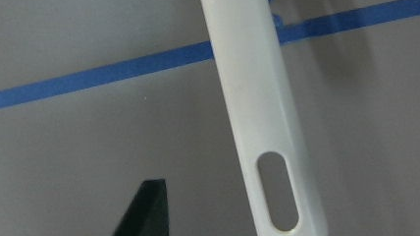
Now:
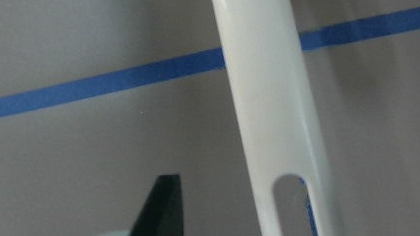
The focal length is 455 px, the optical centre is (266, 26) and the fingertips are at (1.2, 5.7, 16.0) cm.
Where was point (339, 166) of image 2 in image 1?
[323, 142]
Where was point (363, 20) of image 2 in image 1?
[341, 13]
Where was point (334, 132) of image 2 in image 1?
[318, 113]
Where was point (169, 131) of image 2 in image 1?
[171, 113]
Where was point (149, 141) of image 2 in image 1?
[154, 122]
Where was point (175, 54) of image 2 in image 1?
[174, 46]
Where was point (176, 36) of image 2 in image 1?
[174, 31]
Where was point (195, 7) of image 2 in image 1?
[191, 5]
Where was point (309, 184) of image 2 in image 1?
[287, 160]
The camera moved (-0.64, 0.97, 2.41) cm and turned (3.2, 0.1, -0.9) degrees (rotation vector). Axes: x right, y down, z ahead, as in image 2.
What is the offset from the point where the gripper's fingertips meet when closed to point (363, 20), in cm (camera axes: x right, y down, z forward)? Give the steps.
In image 1: (341, 13)
Lens distortion: small
With the camera's turn undone = (341, 13) rotated by (-3.2, -0.1, 0.9) degrees = (340, 40)
Shift in x = 340 − 363 = -23 px
Pixels from centre = 340 − 266 = 74 px
Depth = (focal length × move right − pixels from centre × move ahead) ÷ shift = (455 × (-0.64) − 74 × 2.41) ÷ (-23) = (-291.2 − 178.34) ÷ (-23) = -469.54 ÷ (-23) = 20.4 cm
Right of the camera = (x − centre x) × depth ÷ focal length = (363 − 266) × 20.4 ÷ 455 = 4.3 cm
Down from the camera = (y − centre y) × depth ÷ focal length = (20 − 26) × 20.4 ÷ 455 = -0.3 cm
Offset = (right, down, depth) − fingertips = (4.3, -0.3, 20.4) − (1.2, 5.7, 16.0) = (3.1, -6.0, 4.4) cm
Would the fingertips close on that exact spot? no
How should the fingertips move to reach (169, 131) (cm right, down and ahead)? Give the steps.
In image 1: (171, 113)
Lens distortion: small
With the camera's turn undone = (171, 113) rotated by (-3.2, -0.1, 0.9) degrees = (167, 138)
Shift in y = 138 − 131 = 7 px, too small to triangulate
Estimated depth ≈ 22.1 cm
Right of the camera = (x − centre x) × depth ÷ focal length = (169 − 266) × 22.1 ÷ 455 = -4.7 cm
Down from the camera = (y − centre y) × depth ÷ focal length = (131 − 26) × 22.1 ÷ 455 = 5.1 cm
Offset = (right, down, depth) − fingertips = (-4.7, 5.1, 22.1) − (1.2, 5.7, 16.0) = (-5.9, -0.6, 6.1) cm
Would the fingertips close on that exact spot? no
